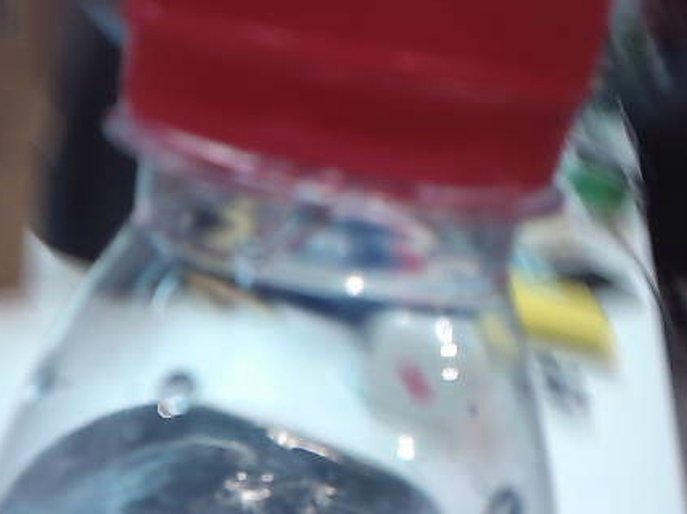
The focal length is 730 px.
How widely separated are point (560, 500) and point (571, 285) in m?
0.360

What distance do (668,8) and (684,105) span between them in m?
0.305

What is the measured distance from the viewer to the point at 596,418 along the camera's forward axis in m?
0.608

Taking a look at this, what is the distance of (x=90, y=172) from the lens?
56.9cm

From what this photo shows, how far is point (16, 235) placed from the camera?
0.511 meters

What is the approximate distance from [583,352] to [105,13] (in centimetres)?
50.2

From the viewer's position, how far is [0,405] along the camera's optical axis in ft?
1.405

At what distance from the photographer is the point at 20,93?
464 millimetres

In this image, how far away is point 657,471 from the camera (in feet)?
1.852

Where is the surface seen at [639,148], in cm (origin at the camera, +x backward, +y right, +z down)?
(-192.1, 75.7, -27.8)

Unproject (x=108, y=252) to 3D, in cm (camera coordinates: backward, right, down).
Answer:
(-59.1, -19.2, -0.3)

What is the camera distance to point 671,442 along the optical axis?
60.7 cm

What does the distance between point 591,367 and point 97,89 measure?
49.3 centimetres

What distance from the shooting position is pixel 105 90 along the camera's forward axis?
55.0 centimetres

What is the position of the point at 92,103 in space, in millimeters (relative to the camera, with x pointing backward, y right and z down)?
(-554, -192, -117)

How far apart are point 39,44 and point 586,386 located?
513 millimetres

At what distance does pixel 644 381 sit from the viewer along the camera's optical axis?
0.688 metres
